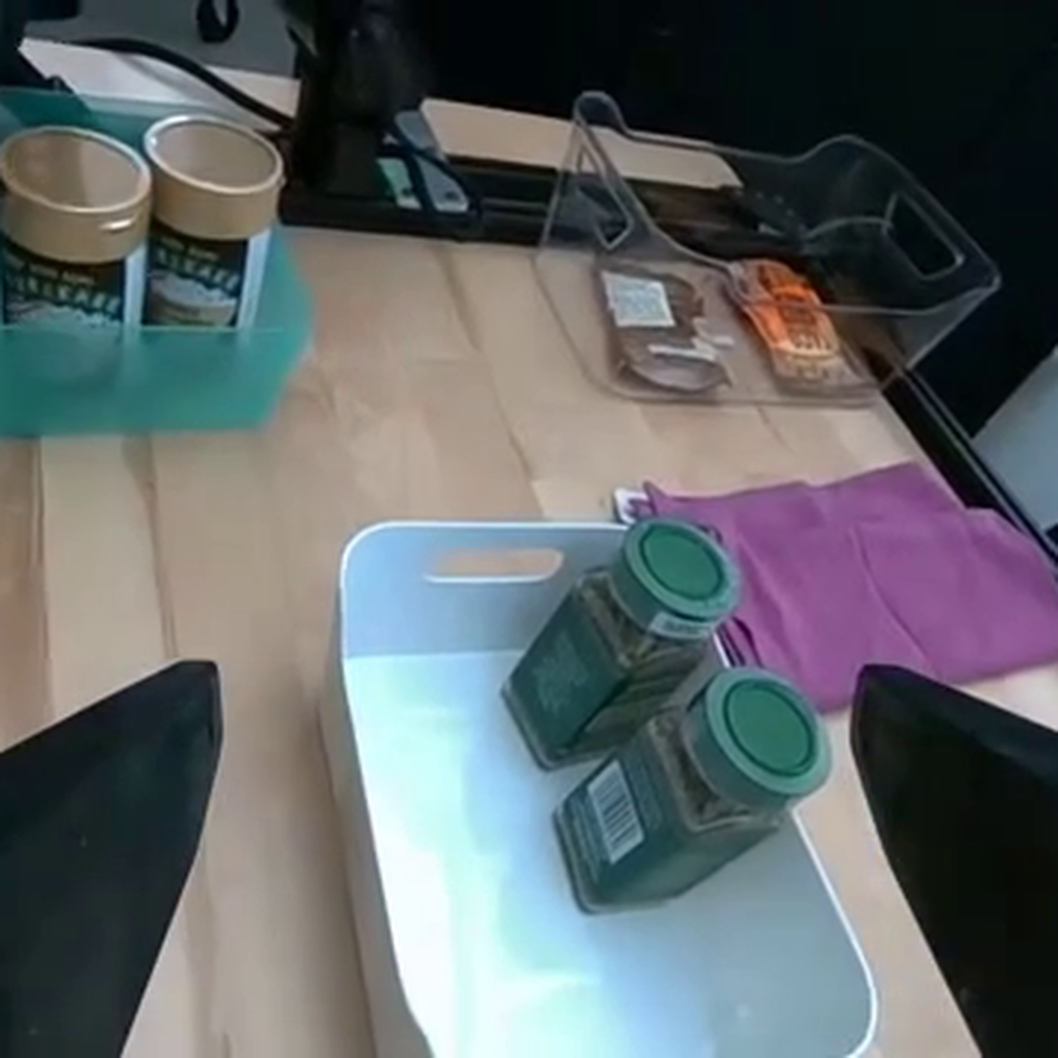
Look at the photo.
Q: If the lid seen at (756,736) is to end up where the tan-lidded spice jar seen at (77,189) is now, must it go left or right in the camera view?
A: Left
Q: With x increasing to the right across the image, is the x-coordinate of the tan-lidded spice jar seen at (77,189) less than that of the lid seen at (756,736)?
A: Yes
